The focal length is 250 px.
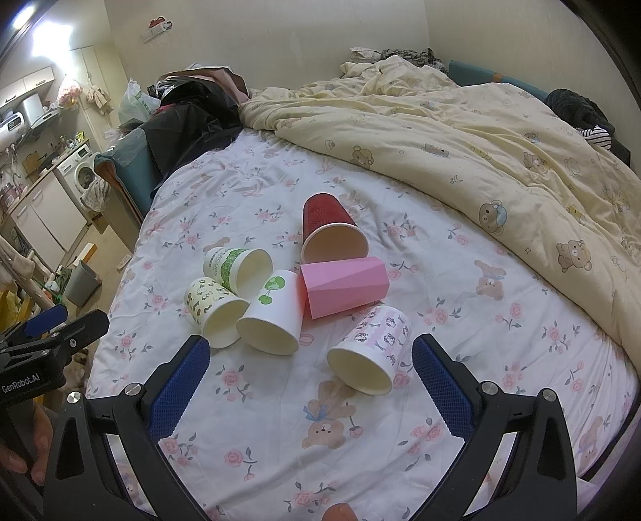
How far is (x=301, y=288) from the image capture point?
28.0 centimetres

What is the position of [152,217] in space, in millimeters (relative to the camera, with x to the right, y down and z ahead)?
(-382, -120, 499)

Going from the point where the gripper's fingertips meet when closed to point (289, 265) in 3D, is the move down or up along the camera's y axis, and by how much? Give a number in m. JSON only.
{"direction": "up", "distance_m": 0.038}

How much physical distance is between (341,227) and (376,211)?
0.137m

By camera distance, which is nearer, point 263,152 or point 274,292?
point 274,292

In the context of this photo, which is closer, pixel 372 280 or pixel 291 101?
pixel 372 280

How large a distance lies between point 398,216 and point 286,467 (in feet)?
1.232

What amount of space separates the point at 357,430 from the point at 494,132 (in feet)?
2.207

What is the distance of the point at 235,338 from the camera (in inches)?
11.50

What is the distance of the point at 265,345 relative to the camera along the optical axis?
268mm

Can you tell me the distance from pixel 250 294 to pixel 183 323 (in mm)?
118

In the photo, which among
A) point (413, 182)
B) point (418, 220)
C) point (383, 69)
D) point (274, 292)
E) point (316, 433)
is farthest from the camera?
point (383, 69)

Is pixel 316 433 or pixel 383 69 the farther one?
pixel 383 69

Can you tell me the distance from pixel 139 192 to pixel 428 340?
68.8 centimetres

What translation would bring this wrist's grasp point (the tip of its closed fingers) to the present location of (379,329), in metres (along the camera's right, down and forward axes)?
(0.062, 0.021, 0.085)

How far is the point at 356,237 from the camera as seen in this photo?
0.989 ft

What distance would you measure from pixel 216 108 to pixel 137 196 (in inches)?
27.97

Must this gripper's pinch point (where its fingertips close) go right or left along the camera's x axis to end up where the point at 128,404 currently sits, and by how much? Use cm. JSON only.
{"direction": "left", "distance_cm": 6.0}

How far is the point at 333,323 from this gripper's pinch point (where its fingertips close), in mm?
166

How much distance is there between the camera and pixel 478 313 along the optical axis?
24.8cm

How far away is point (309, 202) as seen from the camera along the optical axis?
37.4 cm

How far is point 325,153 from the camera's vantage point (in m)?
0.553

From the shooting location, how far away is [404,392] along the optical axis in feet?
0.715

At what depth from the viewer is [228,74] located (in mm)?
928

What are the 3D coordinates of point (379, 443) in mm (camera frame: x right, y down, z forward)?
(66, 167, 184)

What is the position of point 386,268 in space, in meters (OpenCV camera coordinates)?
(0.107, 0.003, 0.334)

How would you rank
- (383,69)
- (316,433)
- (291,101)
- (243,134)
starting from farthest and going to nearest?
(383,69)
(243,134)
(291,101)
(316,433)
